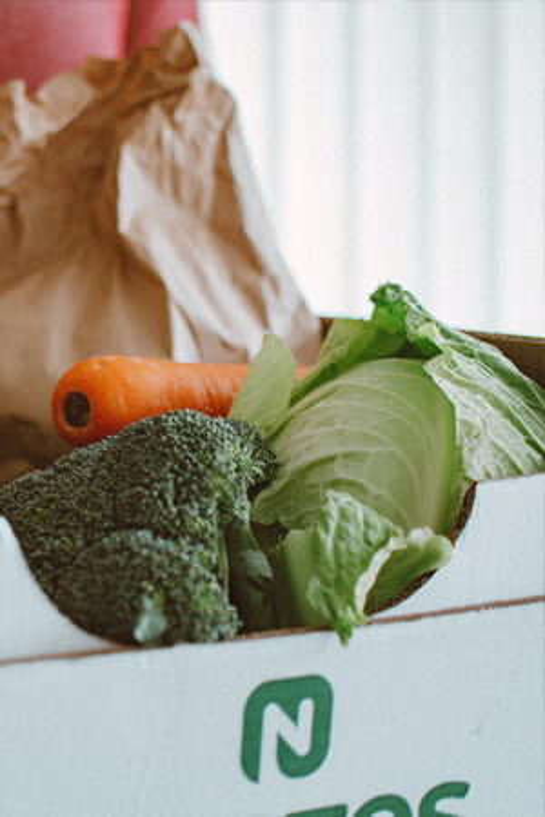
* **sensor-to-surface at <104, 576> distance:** 17 in
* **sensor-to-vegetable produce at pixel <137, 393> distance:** 27 in
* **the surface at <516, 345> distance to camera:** 25 in
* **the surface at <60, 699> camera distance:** 16 in
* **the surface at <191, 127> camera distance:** 32 in
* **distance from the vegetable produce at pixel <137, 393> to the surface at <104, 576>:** 10 in
